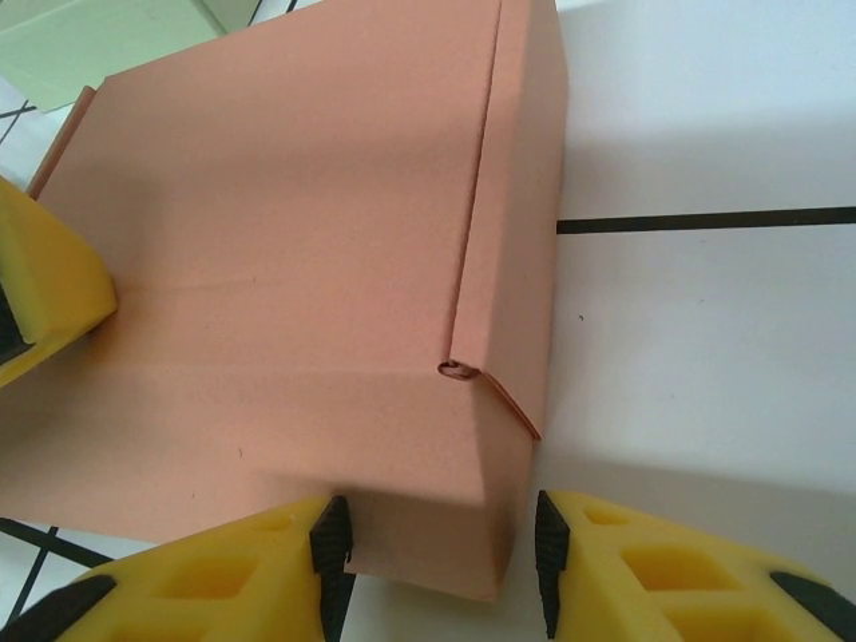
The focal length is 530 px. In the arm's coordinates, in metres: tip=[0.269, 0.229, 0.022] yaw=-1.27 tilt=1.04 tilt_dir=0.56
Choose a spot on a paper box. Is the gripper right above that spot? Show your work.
Paper box: at (294, 242)
Where the gripper would land: (439, 521)
Gap right in the picture ≈ -0.019 m
Gap up in the picture ≈ 0.050 m
Picture right, in the arm's axes = (cos(yaw), sin(yaw)) = (cos(-1.27), sin(-1.27)) = (0.296, -0.955)
Picture up, in the arm's axes = (-sin(yaw), cos(yaw)) = (0.955, 0.296)
Move = gap right × picture right + gap up × picture up = -0.019 × (0.296, -0.955) + 0.050 × (0.955, 0.296) = (0.042, 0.033) m
Target = tip + move = (0.269, 0.229) + (0.042, 0.033) = (0.311, 0.262) m
Length of the move = √(0.042² + 0.033²) = 0.053 m
Lined up (within 0.02 m)? 0.053 ≥ 0.02, so no
